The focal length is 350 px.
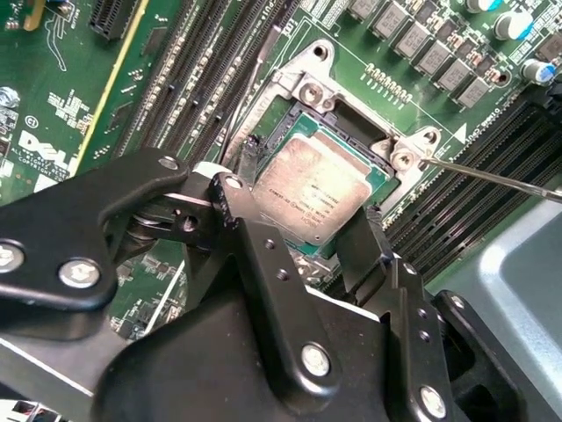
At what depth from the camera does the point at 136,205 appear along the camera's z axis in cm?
8.8

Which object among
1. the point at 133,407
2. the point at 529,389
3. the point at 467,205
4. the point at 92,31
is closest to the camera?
the point at 133,407

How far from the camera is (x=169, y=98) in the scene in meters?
0.134

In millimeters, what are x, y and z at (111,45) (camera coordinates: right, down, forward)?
(-62, -60, 127)

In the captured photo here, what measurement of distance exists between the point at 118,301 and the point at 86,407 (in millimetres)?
151

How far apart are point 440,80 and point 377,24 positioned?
0.031 meters

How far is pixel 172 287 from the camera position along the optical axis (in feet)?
0.607

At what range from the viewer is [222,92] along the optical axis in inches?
5.24

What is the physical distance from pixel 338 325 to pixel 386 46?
99mm

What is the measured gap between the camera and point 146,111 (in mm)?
136

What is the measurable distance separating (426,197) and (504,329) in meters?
0.062

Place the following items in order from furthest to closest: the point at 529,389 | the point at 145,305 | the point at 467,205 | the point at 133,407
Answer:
the point at 145,305 → the point at 467,205 → the point at 529,389 → the point at 133,407

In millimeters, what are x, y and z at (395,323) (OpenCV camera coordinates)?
(30, 30, 91)

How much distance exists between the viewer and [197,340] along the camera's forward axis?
0.207 feet

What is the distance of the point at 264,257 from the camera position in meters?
0.080

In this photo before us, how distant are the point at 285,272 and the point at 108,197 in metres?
0.044

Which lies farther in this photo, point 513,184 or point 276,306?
point 513,184

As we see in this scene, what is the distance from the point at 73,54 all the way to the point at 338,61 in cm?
9.9

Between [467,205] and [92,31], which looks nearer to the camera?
[92,31]

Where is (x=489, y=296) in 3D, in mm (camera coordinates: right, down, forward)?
(95, 39, 155)

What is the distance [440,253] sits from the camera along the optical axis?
0.168 metres

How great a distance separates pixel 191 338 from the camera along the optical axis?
0.063 metres

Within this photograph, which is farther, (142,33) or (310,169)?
(310,169)
